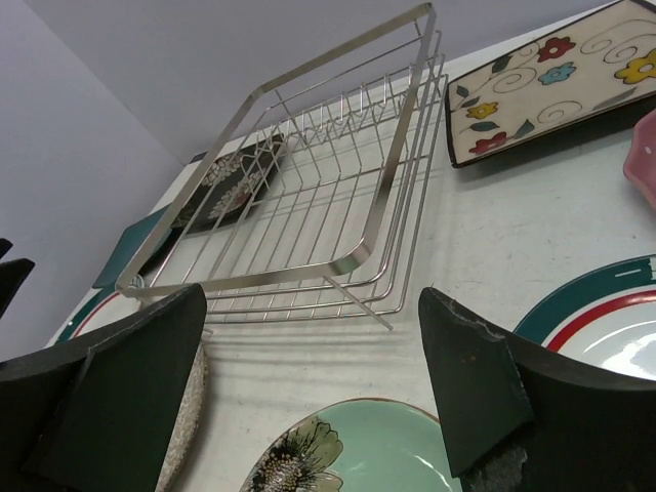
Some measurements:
Would shoving the white teal-rimmed plate at [598, 320] leftward bring it closer to the middle of the picture? yes
If a hook dragged the white teal-rimmed plate at [598, 320] horizontally until it lined up with the picture's centre, would it move left or right? left
